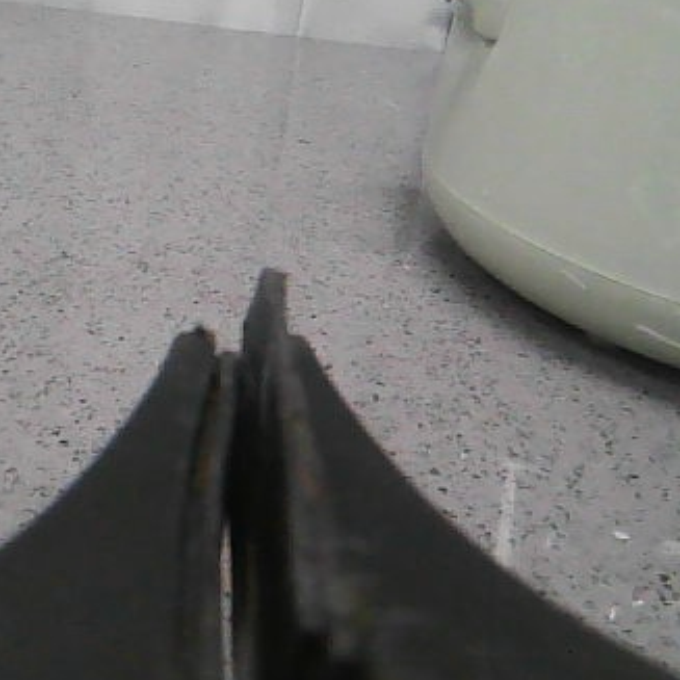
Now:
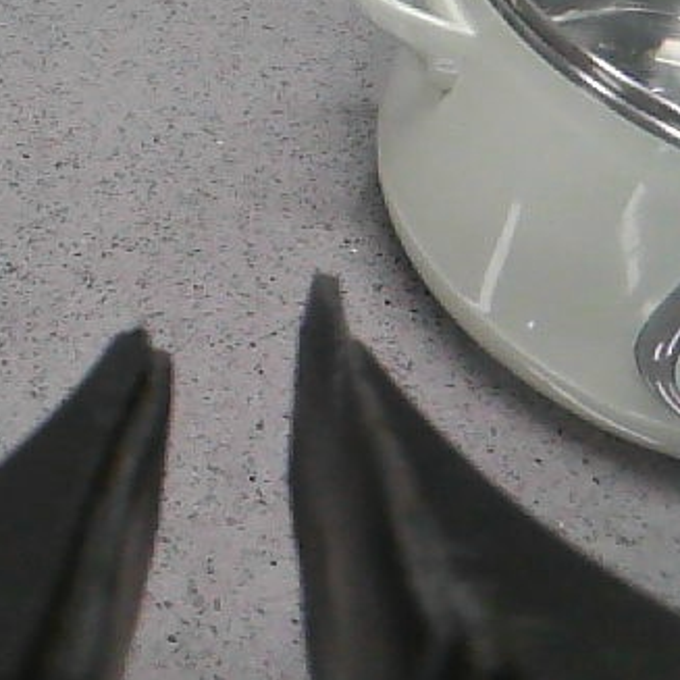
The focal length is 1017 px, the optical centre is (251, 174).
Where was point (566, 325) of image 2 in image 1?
[639, 220]
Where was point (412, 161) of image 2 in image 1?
[464, 134]
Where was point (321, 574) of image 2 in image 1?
on the gripper
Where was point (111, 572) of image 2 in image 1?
on the gripper
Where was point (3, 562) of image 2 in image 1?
on the gripper
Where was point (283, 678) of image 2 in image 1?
hidden
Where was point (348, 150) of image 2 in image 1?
[391, 211]
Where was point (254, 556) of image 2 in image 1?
hidden
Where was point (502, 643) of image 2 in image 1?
on the gripper
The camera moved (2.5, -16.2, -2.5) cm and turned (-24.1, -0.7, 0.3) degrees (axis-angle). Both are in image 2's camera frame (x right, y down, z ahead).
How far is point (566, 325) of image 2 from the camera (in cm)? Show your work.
In image 1: (639, 220)
Lens distortion: small
Without the rotation = (639, 220) rotated by (24.1, 0.7, -0.3) degrees = (682, -230)
Parallax in y = -230 - 325 = -555 px
Pixels from centre = -230 - 174 = -404 px
Depth = (focal length * move down - pixels from centre * move ahead) / parallax = (1017 * (-16.2) - (-404) * (-2.5)) / (-555) = (-16475.4 - 1010) / (-555) = -17485.4 / (-555) = 31.5 cm
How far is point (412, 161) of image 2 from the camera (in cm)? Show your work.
In image 1: (464, 134)
Lens distortion: small
Without the rotation = (464, 134) rotated by (24.1, 0.7, -0.3) degrees = (501, -332)
Parallax in y = -332 - 161 = -493 px
Pixels from centre = -332 - 174 = -506 px
Depth = (focal length * move down - pixels from centre * move ahead) / parallax = (1017 * (-16.2) - (-506) * (-2.5)) / (-493) = (-16475.4 - 1265) / (-493) = -17740.4 / (-493) = 36.0 cm
